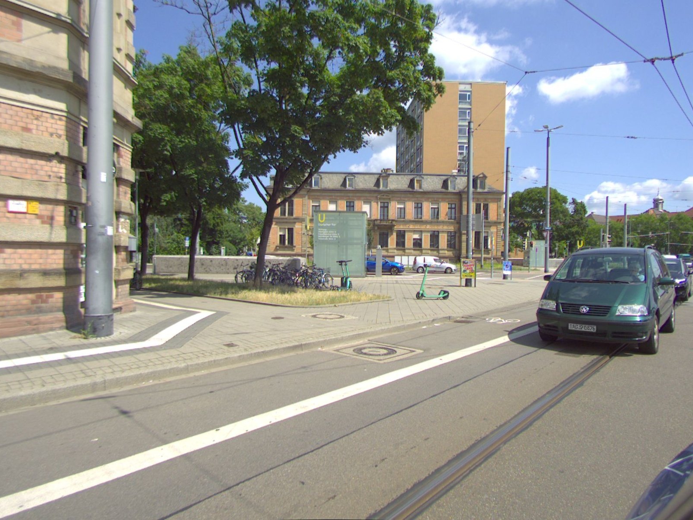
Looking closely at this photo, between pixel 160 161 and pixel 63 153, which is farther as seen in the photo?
pixel 160 161

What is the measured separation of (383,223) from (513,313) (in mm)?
52786

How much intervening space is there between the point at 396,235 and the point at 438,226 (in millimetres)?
8332

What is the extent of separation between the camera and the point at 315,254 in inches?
1097

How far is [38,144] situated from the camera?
6.49 m

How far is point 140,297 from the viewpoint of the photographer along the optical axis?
44.9 ft

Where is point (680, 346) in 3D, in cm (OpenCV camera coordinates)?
(566, 142, 750)

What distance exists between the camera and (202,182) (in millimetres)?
17268

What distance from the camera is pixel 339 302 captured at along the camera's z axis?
40.2ft

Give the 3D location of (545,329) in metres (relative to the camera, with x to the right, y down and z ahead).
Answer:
(3.51, 1.17, 7.70)

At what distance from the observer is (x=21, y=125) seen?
6392 millimetres

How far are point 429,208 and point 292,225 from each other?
2099 cm

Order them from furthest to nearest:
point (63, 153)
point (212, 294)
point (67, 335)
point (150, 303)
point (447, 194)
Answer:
point (447, 194) → point (212, 294) → point (150, 303) → point (63, 153) → point (67, 335)

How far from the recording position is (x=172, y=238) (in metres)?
59.0

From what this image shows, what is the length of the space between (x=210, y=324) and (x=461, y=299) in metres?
9.19

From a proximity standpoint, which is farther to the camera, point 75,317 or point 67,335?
point 75,317

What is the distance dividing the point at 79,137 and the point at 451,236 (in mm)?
62438

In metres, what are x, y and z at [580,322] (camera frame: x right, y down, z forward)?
(3.75, 0.97, 7.04)

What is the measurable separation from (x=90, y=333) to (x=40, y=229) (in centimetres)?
179

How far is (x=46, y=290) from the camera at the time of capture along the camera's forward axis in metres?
6.71

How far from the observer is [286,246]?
63913 millimetres

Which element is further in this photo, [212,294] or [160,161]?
[160,161]

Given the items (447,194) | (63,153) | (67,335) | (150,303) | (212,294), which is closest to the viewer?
(67,335)
